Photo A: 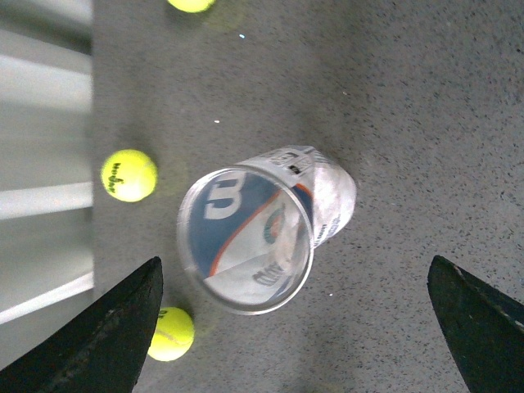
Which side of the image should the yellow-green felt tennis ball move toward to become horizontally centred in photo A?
right

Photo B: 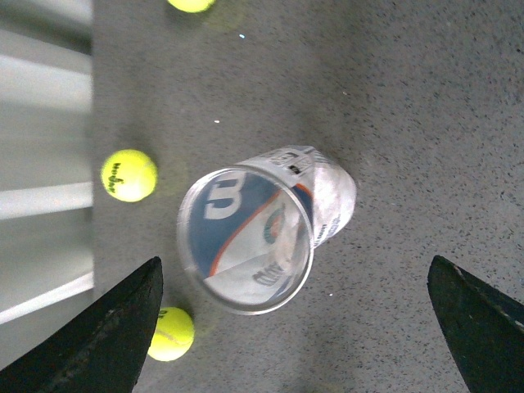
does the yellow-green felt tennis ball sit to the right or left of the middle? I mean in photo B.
left

